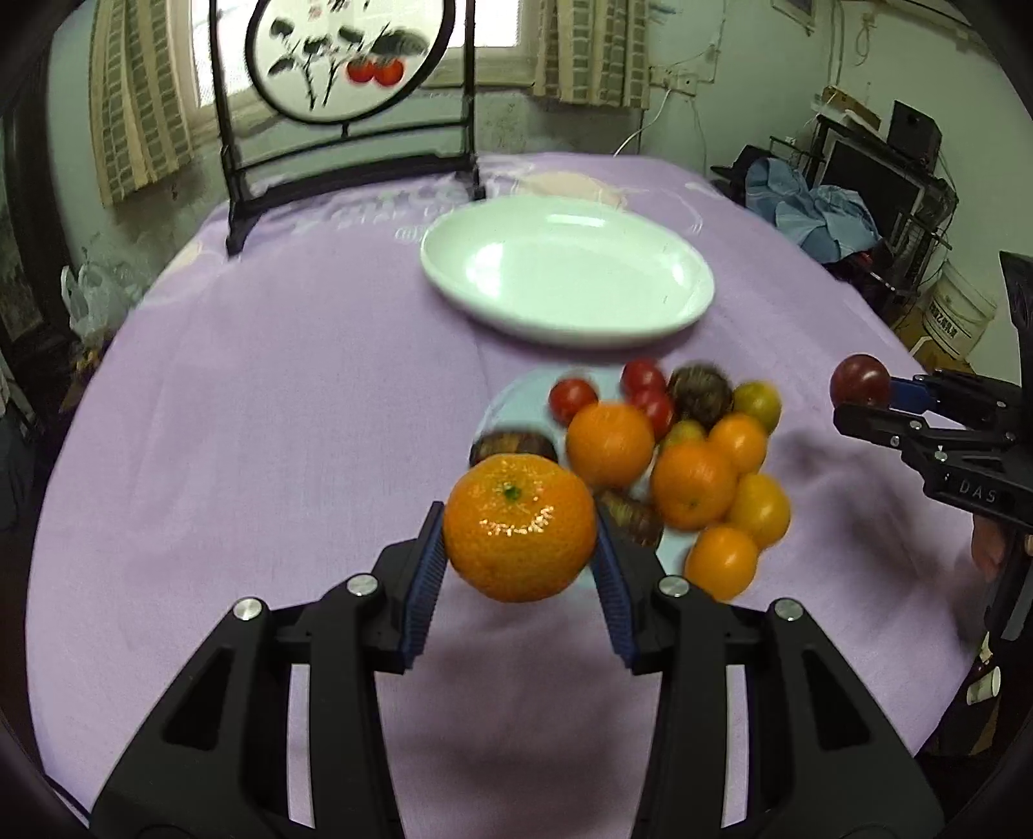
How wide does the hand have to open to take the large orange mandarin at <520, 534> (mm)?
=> The large orange mandarin at <520, 534>: about 40 mm.
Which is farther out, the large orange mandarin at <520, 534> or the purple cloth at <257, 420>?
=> It's the purple cloth.
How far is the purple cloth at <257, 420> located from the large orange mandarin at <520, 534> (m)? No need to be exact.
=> Somewhere around 0.21 m.
